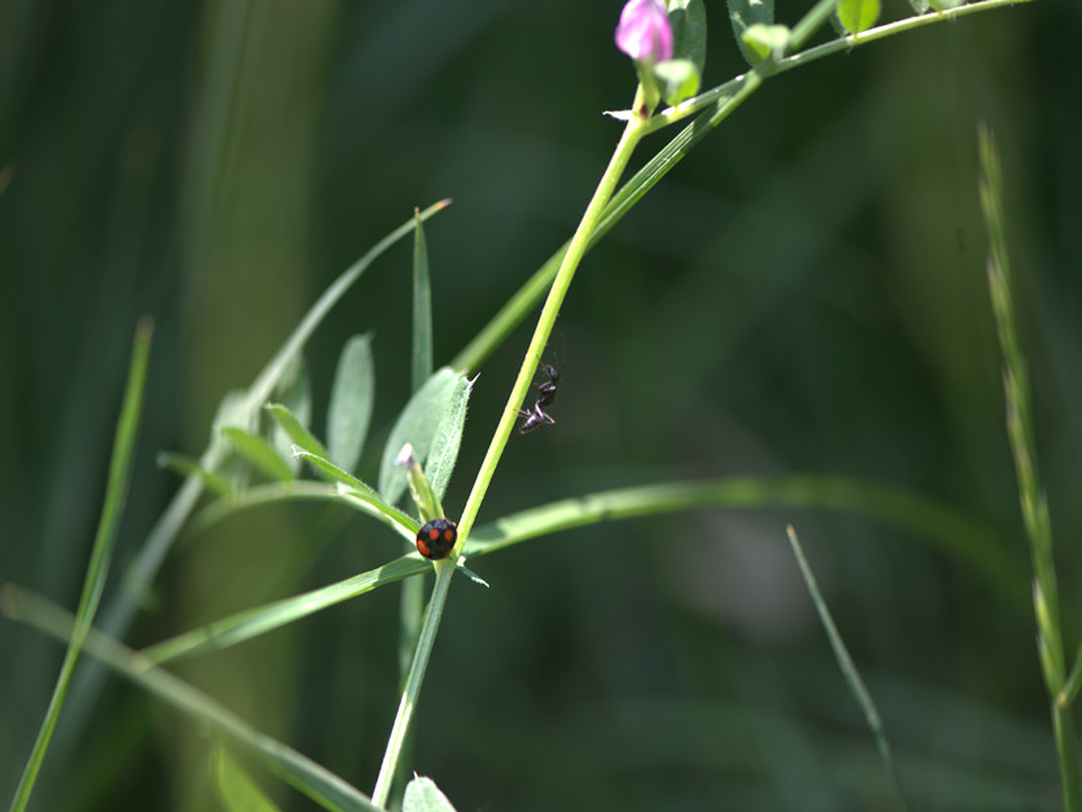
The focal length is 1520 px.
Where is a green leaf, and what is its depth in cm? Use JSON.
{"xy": [213, 718], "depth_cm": 15.7}
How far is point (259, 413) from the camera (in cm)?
20.6
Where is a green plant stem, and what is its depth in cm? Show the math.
Pixel: (548, 315)
Opposite edges: (455, 552), (638, 93)
Size in pixels = √((638 - 455)² + (552 - 93)²) = 494 px
Actual size ≈ 5.0 cm
Distance = focal length · actual size / size in pixels = 1520 · 5.0 / 494 = 15.4 cm
